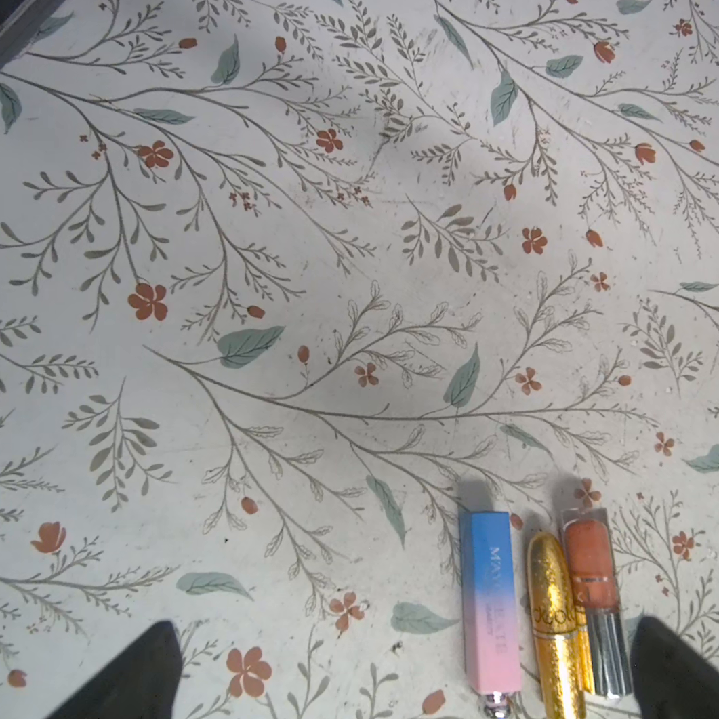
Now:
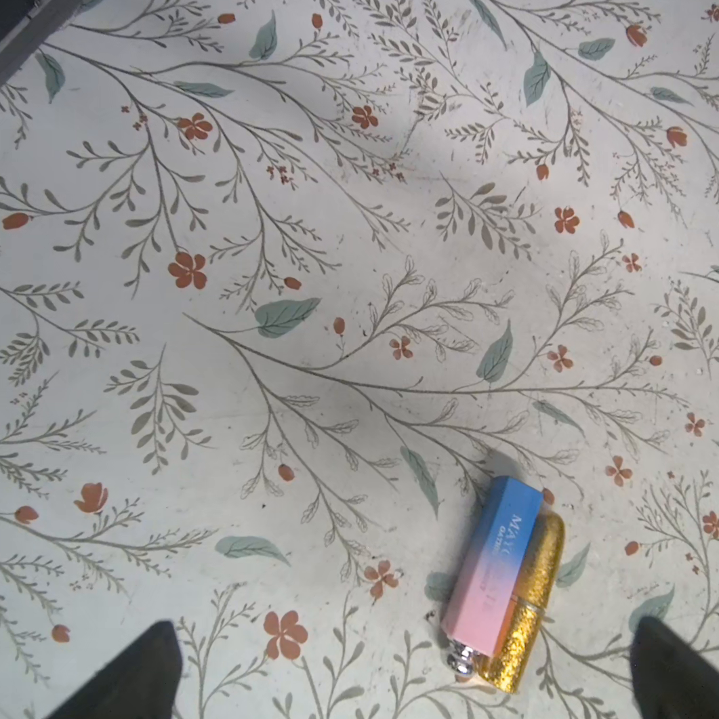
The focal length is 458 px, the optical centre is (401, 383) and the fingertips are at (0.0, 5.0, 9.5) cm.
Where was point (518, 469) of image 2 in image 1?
[487, 495]
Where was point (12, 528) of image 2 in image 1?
out of view
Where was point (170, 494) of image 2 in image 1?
[130, 531]
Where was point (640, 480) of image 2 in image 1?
[609, 502]
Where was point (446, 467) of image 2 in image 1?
[413, 494]
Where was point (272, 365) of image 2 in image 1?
[234, 396]
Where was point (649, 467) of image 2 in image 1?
[618, 488]
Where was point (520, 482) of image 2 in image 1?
[490, 509]
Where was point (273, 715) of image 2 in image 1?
out of view
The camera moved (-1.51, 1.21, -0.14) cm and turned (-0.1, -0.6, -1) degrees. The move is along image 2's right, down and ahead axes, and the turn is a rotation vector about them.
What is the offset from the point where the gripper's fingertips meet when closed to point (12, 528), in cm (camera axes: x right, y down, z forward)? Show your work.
Same point in image 1: out of view, so can't triangulate
Estimated depth ≈ 18.7 cm
Right of the camera ≈ -15.9 cm
Down from the camera ≈ 5.6 cm
From the fingertips = (right, down, depth) − fingertips = (-15.9, 5.6, 18.7) − (0.0, 5.0, 9.5) = (-15.9, 0.6, 9.2) cm
Between the fingers? no
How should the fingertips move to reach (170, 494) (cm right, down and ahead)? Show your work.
Same point in image 1: (130, 531)
Lens distortion: small
With the camera's turn undone = (130, 531) rotated by (0.1, 0.6, 1) degrees = (134, 525)
Shift in x = 134 − 170 = -36 px
Pixels from centre = 134 − 401 = -267 px
Depth = (focal length × move right − pixels from centre × move ahead) / shift = (458 × (-1.51) − (-267) × (-0.14)) / (-36) = (-691.58 − 37.38) / (-36) = -728.96 / (-36) = 20.2 cm
Right of the camera ≈ -10.2 cm
Down from the camera ≈ 4.6 cm
From the fingertips = (right, down, depth) − fingertips = (-10.2, 4.6, 20.2) − (0.0, 5.0, 9.5) = (-10.2, -0.4, 10.7) cm
Between the fingers? no
